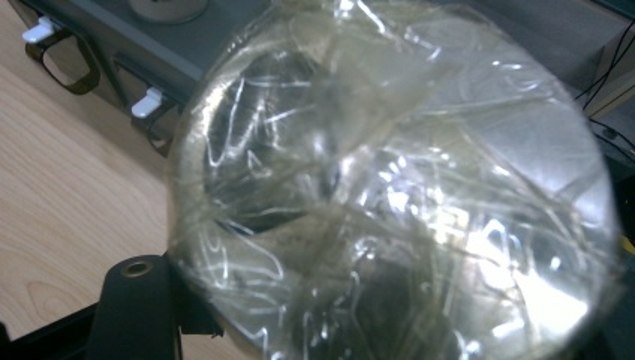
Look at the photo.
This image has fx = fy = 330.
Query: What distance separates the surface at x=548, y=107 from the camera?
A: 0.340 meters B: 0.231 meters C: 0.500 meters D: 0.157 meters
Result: D: 0.157 meters
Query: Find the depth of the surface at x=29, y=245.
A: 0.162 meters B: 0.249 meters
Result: B: 0.249 meters
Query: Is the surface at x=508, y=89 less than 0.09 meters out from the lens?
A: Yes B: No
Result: B: No
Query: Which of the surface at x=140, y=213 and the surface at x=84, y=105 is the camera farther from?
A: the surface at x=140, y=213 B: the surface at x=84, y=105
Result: B: the surface at x=84, y=105
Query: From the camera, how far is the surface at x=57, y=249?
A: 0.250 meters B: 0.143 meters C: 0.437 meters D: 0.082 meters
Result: A: 0.250 meters
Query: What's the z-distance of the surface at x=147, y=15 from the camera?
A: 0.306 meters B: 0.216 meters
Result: B: 0.216 meters
